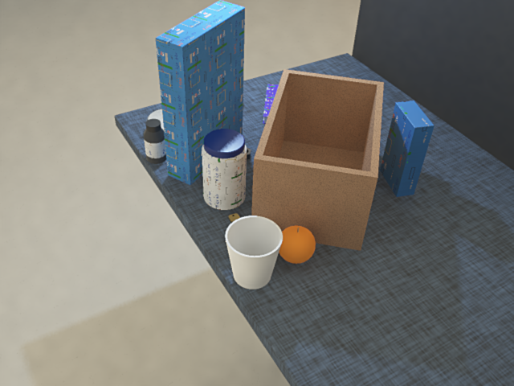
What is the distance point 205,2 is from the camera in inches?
139.10

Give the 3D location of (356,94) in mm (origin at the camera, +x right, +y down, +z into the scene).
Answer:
(200, -197, 1117)

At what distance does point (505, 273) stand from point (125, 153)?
173.5 cm

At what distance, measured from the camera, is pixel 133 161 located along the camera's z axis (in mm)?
2322

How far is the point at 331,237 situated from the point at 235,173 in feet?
0.672

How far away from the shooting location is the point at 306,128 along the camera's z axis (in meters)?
1.194

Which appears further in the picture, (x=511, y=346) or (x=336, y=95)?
(x=336, y=95)

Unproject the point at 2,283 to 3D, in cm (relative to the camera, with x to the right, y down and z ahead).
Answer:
(-83.5, 29.6, 182.5)

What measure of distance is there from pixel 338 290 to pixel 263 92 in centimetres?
62.1

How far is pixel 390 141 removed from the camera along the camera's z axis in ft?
3.594

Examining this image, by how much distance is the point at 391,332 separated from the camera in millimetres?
867

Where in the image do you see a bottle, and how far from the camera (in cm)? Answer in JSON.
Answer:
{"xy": [154, 141], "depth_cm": 111.8}

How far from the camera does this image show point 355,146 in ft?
3.935

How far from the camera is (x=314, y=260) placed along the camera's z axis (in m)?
0.973

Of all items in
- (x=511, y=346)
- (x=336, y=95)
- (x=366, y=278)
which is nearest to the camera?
(x=511, y=346)

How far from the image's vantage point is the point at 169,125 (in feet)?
3.406

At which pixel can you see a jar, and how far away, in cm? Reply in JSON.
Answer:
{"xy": [224, 169], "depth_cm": 98.5}

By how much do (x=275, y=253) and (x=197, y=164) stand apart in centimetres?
31.5

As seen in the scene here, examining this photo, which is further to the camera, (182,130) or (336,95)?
(336,95)
